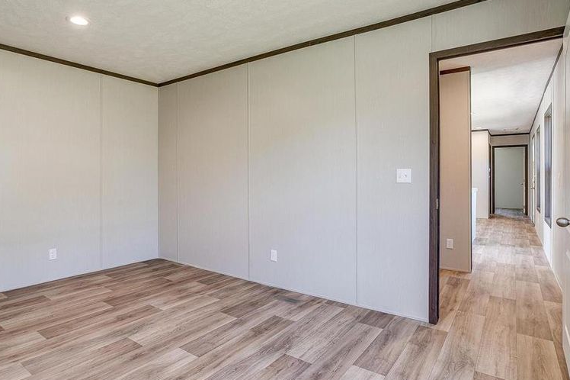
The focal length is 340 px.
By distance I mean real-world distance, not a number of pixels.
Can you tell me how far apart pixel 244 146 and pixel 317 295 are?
6.05ft

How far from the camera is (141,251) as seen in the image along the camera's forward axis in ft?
15.7

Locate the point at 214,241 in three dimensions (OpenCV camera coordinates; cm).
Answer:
(-91, 66, 433)

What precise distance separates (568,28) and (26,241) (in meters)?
4.99

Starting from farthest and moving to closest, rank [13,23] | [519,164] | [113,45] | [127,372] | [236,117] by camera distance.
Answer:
[519,164] > [236,117] > [113,45] > [13,23] > [127,372]

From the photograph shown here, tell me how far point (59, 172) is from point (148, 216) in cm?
137

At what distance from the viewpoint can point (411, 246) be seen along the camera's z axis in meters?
2.95

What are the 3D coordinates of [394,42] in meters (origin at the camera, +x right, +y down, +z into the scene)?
(0.94, -1.28, 2.97)

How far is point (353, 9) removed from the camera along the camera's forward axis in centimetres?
276

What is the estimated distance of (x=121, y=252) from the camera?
4534 millimetres

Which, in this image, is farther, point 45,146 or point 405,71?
point 45,146

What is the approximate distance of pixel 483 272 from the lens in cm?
457

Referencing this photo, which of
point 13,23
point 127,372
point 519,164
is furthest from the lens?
point 519,164

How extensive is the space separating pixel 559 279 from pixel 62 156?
229 inches

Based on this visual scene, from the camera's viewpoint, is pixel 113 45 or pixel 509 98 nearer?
pixel 113 45

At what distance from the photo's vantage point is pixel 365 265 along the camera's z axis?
10.4ft

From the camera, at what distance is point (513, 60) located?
3.94 meters

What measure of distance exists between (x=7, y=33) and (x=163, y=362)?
3285 mm

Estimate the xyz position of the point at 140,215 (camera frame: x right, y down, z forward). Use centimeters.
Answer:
(-208, 37, 477)

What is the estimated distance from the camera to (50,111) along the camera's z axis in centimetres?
373

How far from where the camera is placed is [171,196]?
4.81m

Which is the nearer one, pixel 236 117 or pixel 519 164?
pixel 236 117

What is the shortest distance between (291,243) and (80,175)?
2727mm
